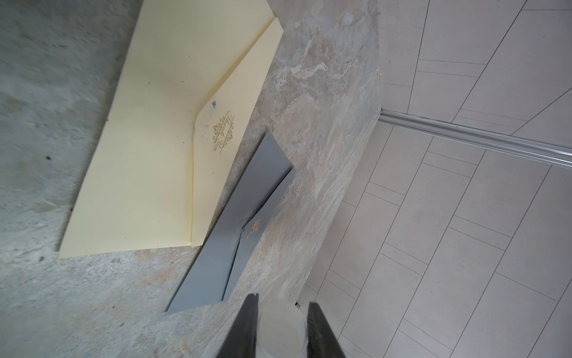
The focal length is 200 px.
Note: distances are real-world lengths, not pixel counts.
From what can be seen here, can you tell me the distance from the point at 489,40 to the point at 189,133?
53.5cm

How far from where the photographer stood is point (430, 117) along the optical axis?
0.631m

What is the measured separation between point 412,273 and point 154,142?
76.2cm

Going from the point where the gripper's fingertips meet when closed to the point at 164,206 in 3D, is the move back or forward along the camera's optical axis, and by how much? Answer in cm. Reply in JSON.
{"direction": "forward", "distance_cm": 7.1}

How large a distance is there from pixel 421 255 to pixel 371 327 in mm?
274

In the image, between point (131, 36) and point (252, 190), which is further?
point (252, 190)

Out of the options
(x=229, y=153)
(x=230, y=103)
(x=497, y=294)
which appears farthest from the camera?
(x=497, y=294)

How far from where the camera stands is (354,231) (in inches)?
28.57

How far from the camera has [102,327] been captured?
0.539 ft

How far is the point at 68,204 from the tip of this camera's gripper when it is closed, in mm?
132

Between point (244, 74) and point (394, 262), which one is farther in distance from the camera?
point (394, 262)

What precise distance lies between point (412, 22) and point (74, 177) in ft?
1.825

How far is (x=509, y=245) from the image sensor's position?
0.539 m

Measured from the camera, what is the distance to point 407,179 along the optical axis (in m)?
0.669

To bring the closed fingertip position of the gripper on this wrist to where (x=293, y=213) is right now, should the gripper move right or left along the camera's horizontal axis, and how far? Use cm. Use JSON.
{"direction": "right", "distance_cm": 3.6}

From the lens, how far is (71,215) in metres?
0.120

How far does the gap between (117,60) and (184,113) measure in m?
0.045

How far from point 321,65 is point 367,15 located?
15.4 cm

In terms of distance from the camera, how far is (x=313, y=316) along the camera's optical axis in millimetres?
78

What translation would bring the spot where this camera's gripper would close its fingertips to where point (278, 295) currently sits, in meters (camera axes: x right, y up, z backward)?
(0.006, -0.200, -0.420)

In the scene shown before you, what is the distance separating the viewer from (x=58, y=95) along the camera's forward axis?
0.100m

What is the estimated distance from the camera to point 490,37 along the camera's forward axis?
352mm

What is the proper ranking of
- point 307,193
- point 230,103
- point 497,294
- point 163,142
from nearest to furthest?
point 163,142 → point 230,103 → point 307,193 → point 497,294

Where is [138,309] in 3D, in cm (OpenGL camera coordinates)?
(-12.8, -10.3, -18.6)

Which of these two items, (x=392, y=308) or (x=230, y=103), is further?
(x=392, y=308)

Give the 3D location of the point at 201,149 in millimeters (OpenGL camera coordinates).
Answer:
(-64, 33, -172)

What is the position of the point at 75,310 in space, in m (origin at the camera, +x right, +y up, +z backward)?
(-0.144, -0.079, -0.142)
